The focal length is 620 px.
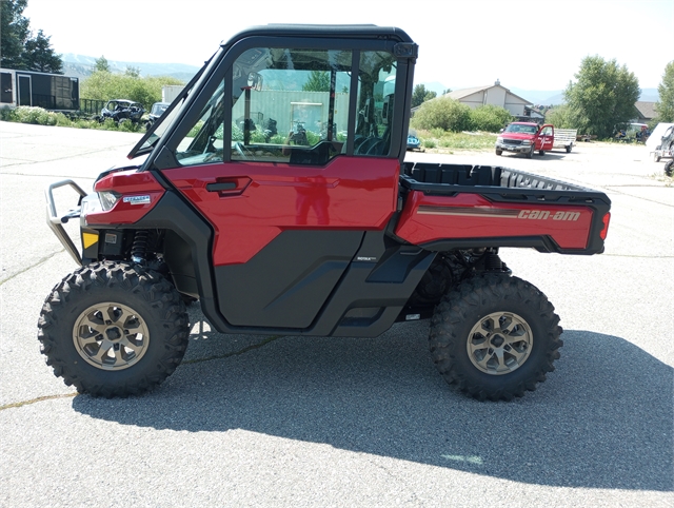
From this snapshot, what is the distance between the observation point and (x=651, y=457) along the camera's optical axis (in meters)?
3.70

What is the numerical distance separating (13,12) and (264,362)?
233ft

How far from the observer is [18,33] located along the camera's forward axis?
2477 inches

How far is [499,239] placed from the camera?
13.5 feet

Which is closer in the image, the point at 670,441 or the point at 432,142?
the point at 670,441

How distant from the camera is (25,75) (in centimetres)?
3897

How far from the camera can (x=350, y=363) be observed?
481 centimetres

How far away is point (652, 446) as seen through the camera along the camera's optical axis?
3832mm

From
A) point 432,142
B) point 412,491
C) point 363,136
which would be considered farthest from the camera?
point 432,142

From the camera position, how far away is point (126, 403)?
4.02 meters

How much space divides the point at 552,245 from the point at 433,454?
1.64m

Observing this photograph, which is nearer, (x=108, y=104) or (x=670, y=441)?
(x=670, y=441)

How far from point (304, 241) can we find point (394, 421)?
1.29 meters

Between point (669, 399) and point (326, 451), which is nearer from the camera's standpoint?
point (326, 451)

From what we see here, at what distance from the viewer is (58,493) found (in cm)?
310

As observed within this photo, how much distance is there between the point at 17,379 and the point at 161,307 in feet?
4.13

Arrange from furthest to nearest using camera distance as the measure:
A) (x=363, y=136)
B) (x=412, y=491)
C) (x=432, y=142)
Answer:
(x=432, y=142) → (x=363, y=136) → (x=412, y=491)

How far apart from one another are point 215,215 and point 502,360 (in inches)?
85.3

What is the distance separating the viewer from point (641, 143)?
203ft

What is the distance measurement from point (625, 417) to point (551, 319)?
835mm

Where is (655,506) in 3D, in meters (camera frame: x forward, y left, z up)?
(3.26, -1.68, -1.33)

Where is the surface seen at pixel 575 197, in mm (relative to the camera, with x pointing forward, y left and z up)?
(4129, -1597, 377)

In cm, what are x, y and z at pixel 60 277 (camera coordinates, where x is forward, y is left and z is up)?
(661, 296, -25)
